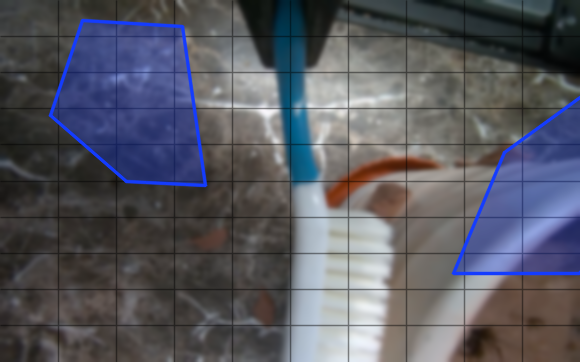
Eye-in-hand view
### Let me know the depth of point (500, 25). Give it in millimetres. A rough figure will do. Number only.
242

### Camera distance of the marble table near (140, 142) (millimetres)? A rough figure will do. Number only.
220

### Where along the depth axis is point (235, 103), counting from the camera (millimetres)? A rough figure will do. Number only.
225

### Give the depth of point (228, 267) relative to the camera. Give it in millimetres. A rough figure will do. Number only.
223

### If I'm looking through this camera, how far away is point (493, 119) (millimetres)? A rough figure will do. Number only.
241

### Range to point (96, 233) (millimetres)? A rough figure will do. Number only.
217

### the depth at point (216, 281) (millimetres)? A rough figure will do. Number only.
223

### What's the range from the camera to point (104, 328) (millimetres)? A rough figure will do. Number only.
215

